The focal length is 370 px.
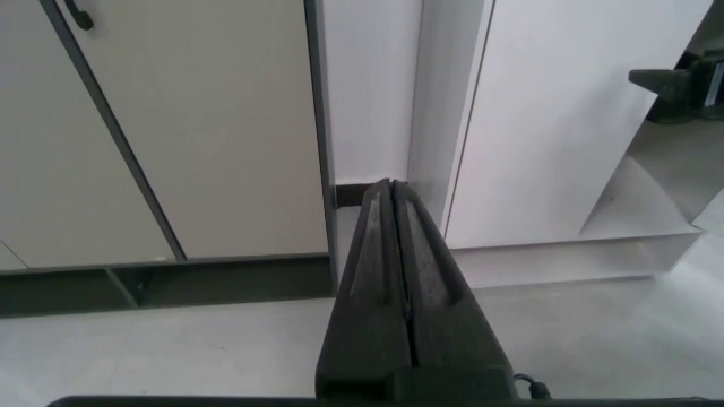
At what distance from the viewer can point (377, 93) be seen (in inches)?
30.80

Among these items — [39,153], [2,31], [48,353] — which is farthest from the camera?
[48,353]

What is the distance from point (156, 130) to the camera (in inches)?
19.20

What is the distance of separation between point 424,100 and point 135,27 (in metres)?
0.473

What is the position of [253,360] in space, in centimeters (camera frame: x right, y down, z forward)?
(-20.0, 27.9, 67.6)

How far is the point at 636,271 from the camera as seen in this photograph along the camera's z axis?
30.93 inches

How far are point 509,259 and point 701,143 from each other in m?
0.409

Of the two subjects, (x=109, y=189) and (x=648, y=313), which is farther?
(x=648, y=313)

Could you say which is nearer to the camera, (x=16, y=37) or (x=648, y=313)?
(x=16, y=37)

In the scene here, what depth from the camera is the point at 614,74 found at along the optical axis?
0.474 metres

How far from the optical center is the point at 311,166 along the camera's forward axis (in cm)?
53.6

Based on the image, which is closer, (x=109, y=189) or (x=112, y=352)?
(x=109, y=189)

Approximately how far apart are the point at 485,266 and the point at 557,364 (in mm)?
224

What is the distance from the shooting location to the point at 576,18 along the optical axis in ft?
1.391

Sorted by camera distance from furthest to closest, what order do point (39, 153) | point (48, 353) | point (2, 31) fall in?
point (48, 353), point (39, 153), point (2, 31)

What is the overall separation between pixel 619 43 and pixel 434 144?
0.286m

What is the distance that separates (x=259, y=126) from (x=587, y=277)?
72.8 centimetres

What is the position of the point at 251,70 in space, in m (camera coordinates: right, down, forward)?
(-0.134, -0.168, 0.445)

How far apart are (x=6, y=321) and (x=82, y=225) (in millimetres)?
357

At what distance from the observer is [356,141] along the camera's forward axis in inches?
33.67

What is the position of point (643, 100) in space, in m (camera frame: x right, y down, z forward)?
(0.386, -0.150, 0.503)

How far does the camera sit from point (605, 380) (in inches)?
25.64

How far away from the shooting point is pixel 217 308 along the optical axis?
75.2 centimetres
